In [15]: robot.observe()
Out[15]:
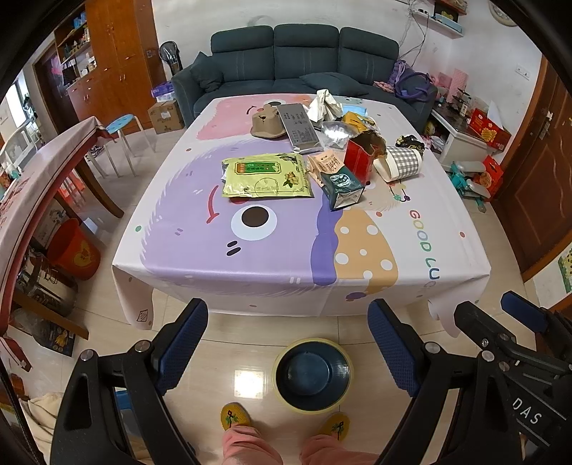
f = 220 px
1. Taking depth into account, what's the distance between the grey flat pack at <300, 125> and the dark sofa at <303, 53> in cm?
Straight line: 172 cm.
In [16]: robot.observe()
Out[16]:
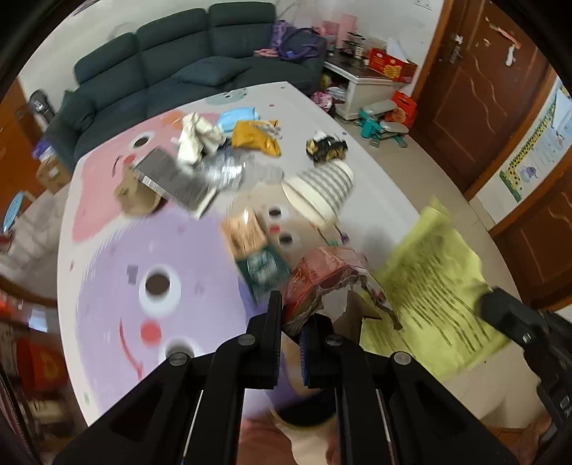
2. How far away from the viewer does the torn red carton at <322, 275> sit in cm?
The torn red carton at <322, 275> sits about 10 cm away.
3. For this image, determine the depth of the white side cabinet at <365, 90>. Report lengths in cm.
It's 123 cm away.
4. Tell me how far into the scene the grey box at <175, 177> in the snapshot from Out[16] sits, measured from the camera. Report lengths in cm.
Around 27 cm.
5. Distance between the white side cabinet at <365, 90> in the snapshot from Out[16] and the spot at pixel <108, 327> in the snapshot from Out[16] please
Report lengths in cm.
About 178 cm.
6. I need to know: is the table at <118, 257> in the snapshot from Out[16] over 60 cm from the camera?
no
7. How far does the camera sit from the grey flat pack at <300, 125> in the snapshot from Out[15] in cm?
40 cm or so.
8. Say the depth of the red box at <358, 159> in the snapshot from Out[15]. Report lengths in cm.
Close to 32 cm.
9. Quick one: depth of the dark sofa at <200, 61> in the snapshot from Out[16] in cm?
Close to 95 cm.
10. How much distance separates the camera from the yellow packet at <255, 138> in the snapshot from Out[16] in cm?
Roughly 32 cm.
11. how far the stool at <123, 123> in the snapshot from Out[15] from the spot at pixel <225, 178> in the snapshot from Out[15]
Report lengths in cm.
approx 158 cm
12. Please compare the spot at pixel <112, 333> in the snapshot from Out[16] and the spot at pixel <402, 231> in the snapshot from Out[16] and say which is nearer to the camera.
That would be the spot at pixel <112, 333> in the snapshot from Out[16].
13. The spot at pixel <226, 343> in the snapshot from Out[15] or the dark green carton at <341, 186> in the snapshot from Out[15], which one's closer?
The dark green carton at <341, 186> in the snapshot from Out[15] is closer.
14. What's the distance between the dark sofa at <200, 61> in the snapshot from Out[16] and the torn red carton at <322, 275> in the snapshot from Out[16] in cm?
About 153 cm apart.
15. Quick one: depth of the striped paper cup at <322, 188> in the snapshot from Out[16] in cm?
Somewhere near 27 cm.
